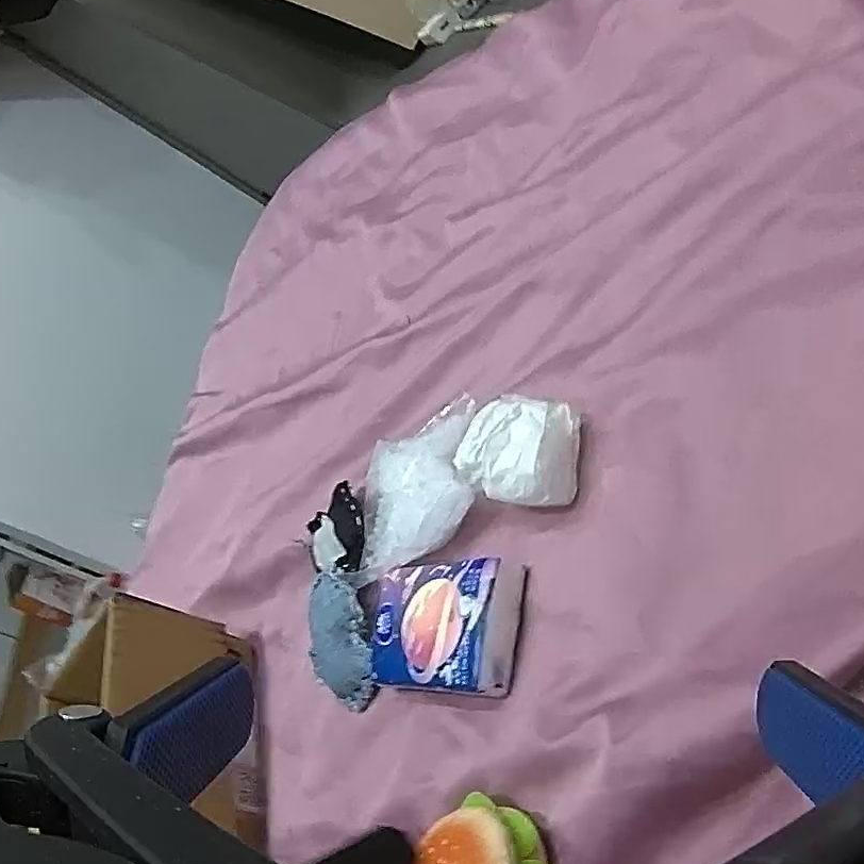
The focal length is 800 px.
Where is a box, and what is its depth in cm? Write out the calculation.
Location: (446, 624)
Edge pixels: (440, 690), (453, 563)
Size in the image = sqrt((453 - 440)^2 + (690 - 563)^2) = 128 px
Real size: about 5.0 cm
Depth = focal length * real size / size in the image = 800 * 5.0 / 128 = 31.2 cm
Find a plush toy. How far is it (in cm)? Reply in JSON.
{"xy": [481, 844], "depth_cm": 24.0}
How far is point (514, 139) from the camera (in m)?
0.47
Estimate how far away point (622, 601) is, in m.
0.27
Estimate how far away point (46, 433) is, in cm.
140.3
